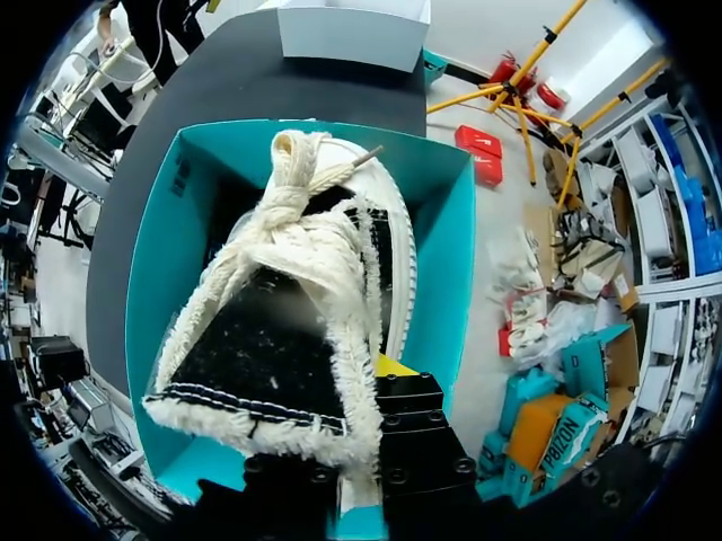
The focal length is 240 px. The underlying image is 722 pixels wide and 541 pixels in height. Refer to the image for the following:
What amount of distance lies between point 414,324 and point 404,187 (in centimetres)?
14.8

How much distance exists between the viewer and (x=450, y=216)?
0.206 m

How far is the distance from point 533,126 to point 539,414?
2074 millimetres

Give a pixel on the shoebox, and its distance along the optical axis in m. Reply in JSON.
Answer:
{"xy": [451, 247], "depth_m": 0.195}

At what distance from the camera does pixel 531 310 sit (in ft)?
3.320

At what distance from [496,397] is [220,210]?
4.848 ft

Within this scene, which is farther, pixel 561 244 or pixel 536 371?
pixel 561 244

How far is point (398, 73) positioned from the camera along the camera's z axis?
14.73 inches

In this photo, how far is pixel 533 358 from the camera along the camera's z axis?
95.2 cm

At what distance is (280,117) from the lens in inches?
13.14

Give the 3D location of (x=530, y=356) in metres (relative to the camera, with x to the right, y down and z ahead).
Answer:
(0.876, 0.464, 0.953)

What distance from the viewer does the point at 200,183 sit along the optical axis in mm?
219

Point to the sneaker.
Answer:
(295,306)

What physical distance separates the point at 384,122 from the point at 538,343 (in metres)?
1.228

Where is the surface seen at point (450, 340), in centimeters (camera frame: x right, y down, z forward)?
(6.7, 5.6, 16.8)

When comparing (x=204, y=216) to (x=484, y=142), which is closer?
(x=204, y=216)

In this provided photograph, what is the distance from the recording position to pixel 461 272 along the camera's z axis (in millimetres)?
173

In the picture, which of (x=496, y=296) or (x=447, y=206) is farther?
(x=496, y=296)

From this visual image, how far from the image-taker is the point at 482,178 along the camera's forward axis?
117.2 centimetres
